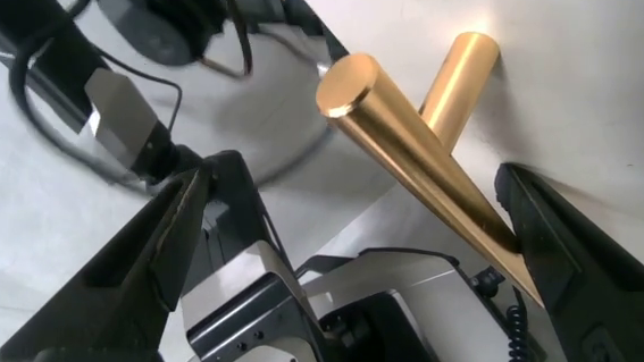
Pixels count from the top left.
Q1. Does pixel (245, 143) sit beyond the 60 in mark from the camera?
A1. nope

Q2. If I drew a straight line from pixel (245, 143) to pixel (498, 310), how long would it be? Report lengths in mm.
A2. The direct distance between pixel (245, 143) and pixel (498, 310) works out to 555 mm.

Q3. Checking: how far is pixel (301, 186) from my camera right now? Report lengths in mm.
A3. From where the picture was taken, pixel (301, 186) is about 838 mm away.

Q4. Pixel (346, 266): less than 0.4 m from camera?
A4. nope

